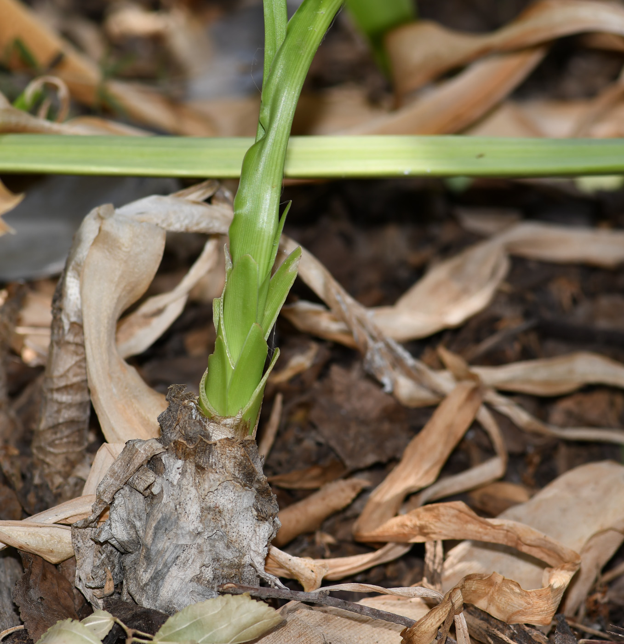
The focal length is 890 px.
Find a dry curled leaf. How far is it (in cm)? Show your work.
Position in the image: (421, 457)
Edge pixels: (357, 538), (477, 385)
Apparent size = √((477 - 357)² + (538 - 385)²) = 194 px
Physical size ≈ 7.1 cm
Distance = focal length × physical size / apparent size = 890 × 7.1 / 194 = 32.6 cm
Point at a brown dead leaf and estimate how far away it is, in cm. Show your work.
Position in the image: (493, 584)
Edge pixels: (396, 517), (562, 594)
Apparent size = √((562 - 396)² + (594 - 517)²) = 183 px
Physical size ≈ 5.9 cm
Distance = focal length × physical size / apparent size = 890 × 5.9 / 183 = 28.7 cm
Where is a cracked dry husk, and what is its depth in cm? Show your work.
Position in the image: (178, 514)
Edge pixels: (97, 605), (248, 437)
Apparent size = √((248 - 97)² + (605 - 437)²) = 226 px
Physical size ≈ 6.5 cm
Distance = focal length × physical size / apparent size = 890 × 6.5 / 226 = 25.6 cm
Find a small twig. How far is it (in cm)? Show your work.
Position in the image: (315, 599)
Edge pixels: (217, 587), (414, 620)
Apparent size = √((414 - 217)² + (620 - 587)²) = 200 px
Physical size ≈ 5.7 cm
Distance = focal length × physical size / apparent size = 890 × 5.7 / 200 = 25.4 cm
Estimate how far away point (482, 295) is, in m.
0.389
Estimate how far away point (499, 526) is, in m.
0.287
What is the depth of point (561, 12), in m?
0.420
